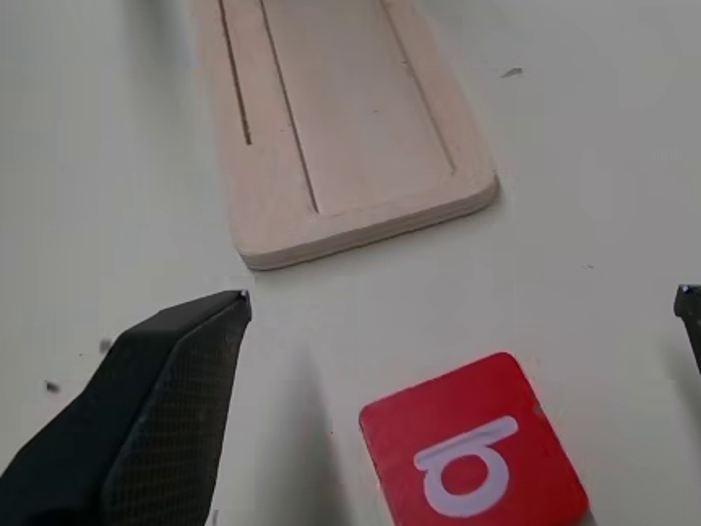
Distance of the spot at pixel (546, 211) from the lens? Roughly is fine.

15 centimetres

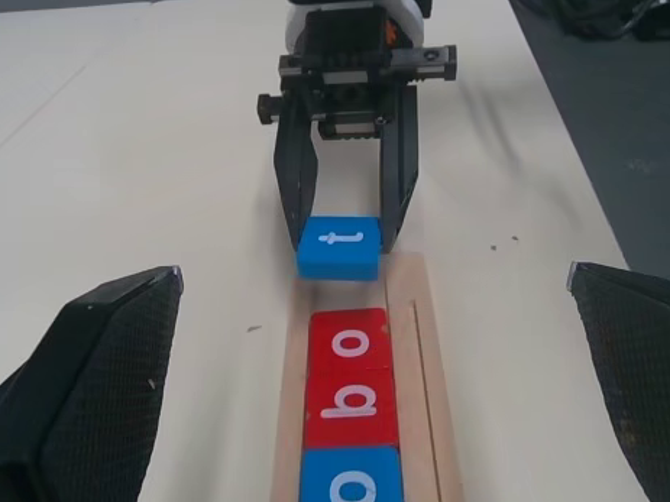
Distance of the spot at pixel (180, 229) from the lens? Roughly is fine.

31 centimetres

